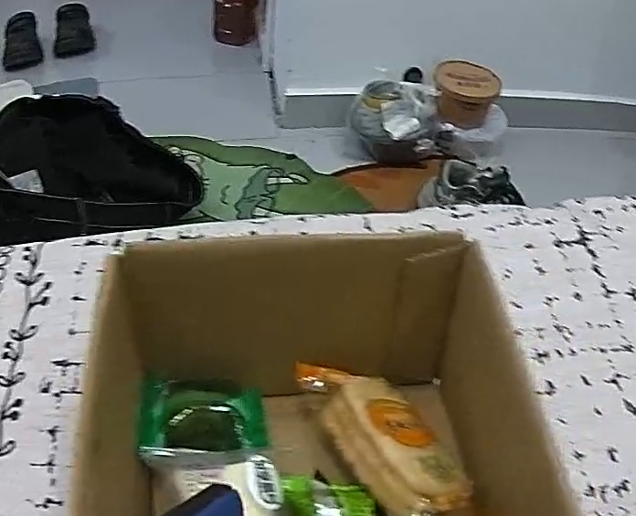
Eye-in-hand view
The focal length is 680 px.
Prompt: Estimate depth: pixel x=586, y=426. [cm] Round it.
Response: About 32cm.

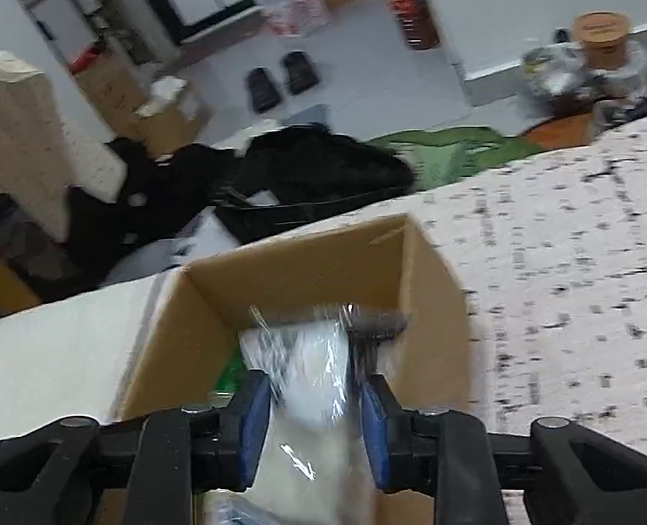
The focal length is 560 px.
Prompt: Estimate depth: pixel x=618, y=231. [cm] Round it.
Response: About 33cm.

